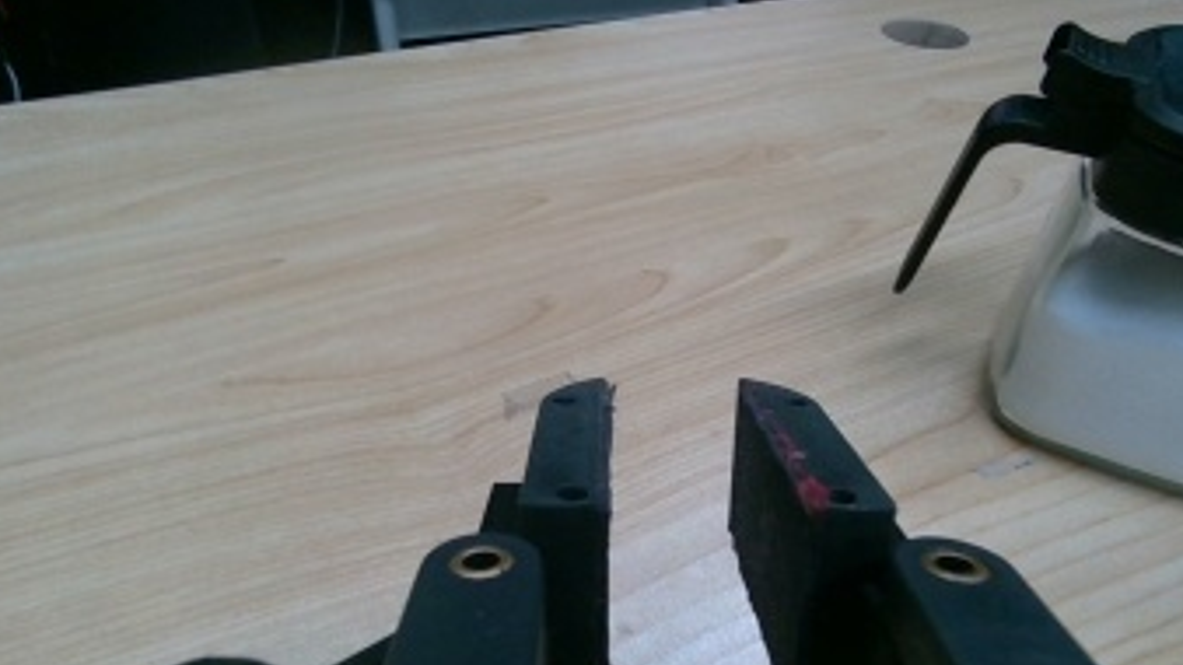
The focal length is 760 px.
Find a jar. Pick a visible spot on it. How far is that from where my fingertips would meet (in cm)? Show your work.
Where the fingertips would meet: at (664, 453), depth: about 11.4 cm
Jar: at (1167, 334), depth: about 17.3 cm
Forward = object depth - fingertip depth = 17.3 - 11.4 = 5.9 cm
Right of the fingertips: about 12.0 cm
Down from the fingertips: about -2.3 cm
Distance = sqrt(forward^2 + right^2 + down^2) = sqrt(5.9^2 + 12.0^2 + (-2.3)^2) = 13.6 cm
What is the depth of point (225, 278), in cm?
25.1
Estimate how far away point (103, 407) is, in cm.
20.7
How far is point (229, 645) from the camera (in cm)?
15.9
